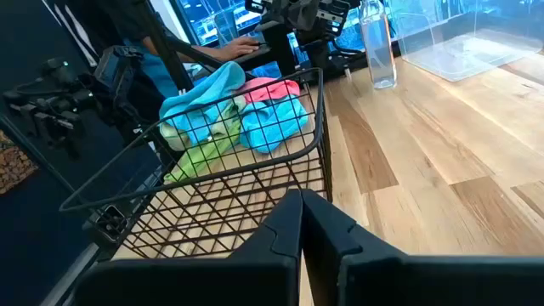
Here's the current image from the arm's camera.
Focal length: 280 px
Determine if the end effector, advanced 220 mm along its pointing direction, would still be short of the blue towel at pixel (x=259, y=136). (Y/N)
Answer: Y.
Which way is the blue towel at pixel (x=259, y=136) from the gripper, left or right? Tell me briefly.
Answer: Relative to my fingers, the blue towel at pixel (x=259, y=136) is on my left.
